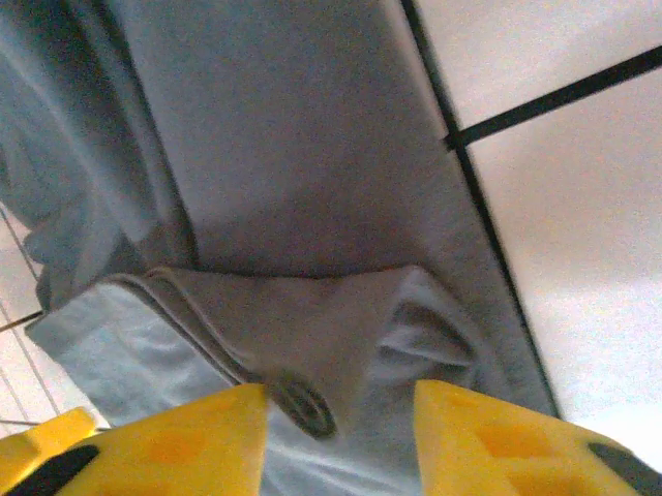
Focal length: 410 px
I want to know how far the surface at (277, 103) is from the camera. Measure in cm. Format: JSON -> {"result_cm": 12.6}
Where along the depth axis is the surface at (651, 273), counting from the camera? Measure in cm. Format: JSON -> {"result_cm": 9.1}
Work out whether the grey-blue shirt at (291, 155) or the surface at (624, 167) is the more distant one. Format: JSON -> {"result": "grey-blue shirt at (291, 155)"}
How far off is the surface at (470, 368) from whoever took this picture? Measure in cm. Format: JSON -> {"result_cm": 11.7}
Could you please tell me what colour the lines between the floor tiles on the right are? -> The lines between the tiles on the right are black.
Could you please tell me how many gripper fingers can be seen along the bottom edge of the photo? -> Two fingers
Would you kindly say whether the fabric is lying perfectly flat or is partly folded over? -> Partly folded over
